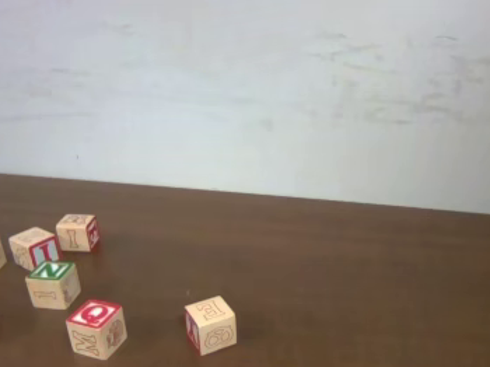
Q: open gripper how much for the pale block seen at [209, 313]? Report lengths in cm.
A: about 4 cm
